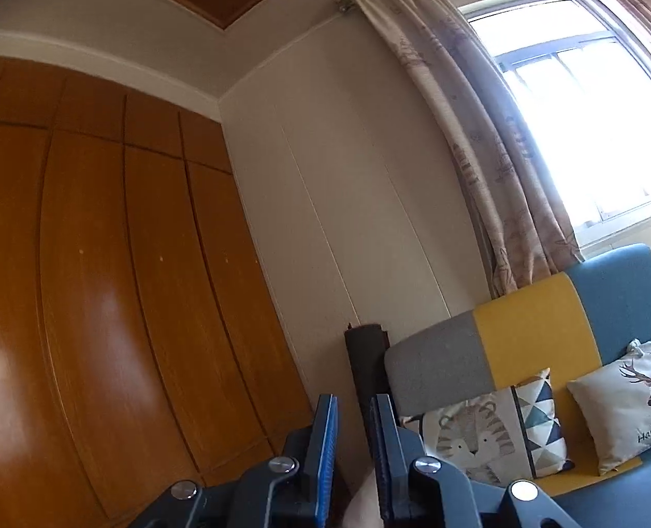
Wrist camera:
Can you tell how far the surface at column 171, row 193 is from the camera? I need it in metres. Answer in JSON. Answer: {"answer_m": 1.30}
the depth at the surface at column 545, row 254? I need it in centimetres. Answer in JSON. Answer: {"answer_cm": 97}
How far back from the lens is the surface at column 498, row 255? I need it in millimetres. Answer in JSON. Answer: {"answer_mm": 1059}
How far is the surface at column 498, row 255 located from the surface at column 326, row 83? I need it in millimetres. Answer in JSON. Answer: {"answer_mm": 1243}
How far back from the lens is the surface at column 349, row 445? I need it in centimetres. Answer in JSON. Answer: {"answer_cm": 139}
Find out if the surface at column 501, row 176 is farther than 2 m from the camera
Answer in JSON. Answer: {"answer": false}
